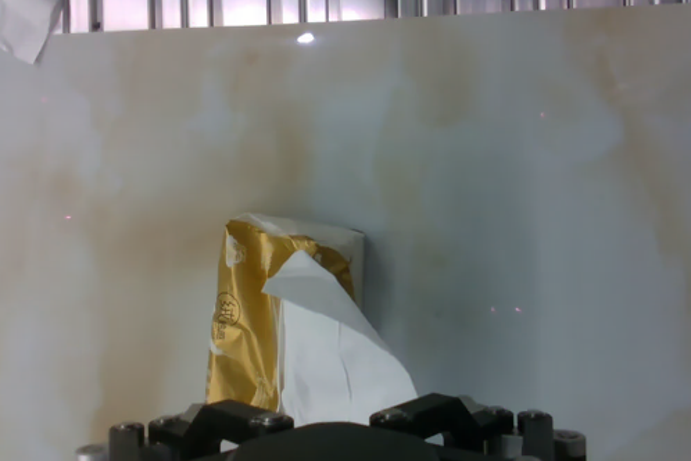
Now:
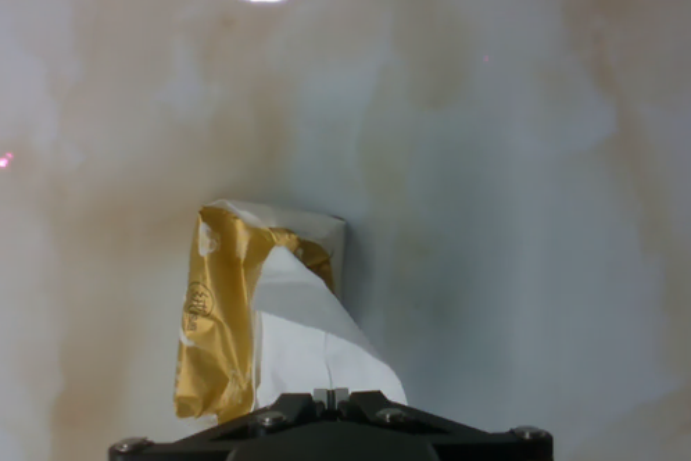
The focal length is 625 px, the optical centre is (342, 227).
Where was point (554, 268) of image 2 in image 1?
[572, 276]
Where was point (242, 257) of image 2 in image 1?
[266, 268]
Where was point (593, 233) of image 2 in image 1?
[609, 241]
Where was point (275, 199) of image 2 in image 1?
[297, 215]
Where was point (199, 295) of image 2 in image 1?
[226, 304]
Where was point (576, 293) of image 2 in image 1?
[597, 301]
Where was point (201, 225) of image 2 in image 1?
[228, 238]
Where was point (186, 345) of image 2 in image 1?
[215, 353]
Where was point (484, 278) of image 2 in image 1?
[503, 287]
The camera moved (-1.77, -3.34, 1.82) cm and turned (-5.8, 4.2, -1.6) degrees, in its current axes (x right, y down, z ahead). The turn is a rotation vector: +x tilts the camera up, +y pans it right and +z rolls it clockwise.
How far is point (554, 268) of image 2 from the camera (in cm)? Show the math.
In image 1: (572, 276)
Lens distortion: small
Without the rotation = (572, 276) rotated by (5.8, -4.2, 1.6) degrees = (520, 218)
Shift in y = 218 - 268 = -50 px
Pixels from centre = 218 - 227 = -9 px
Depth = (focal length * move down - pixels from centre * move ahead) / shift = (625 * (-3.34) - (-9) * 1.82) / (-50) = (-2087.5 - (-16.38)) / (-50) = -2071.12 / (-50) = 41.4 cm
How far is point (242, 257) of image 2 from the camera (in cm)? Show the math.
In image 1: (266, 268)
Lens distortion: small
Without the rotation = (266, 268) rotated by (5.8, -4.2, 1.6) degrees = (219, 202)
Shift in y = 202 - 257 = -55 px
Pixels from centre = 202 - 227 = -25 px
Depth = (focal length * move down - pixels from centre * move ahead) / shift = (625 * (-3.34) - (-25) * 1.82) / (-55) = (-2087.5 - (-45.5)) / (-55) = -2042 / (-55) = 37.1 cm
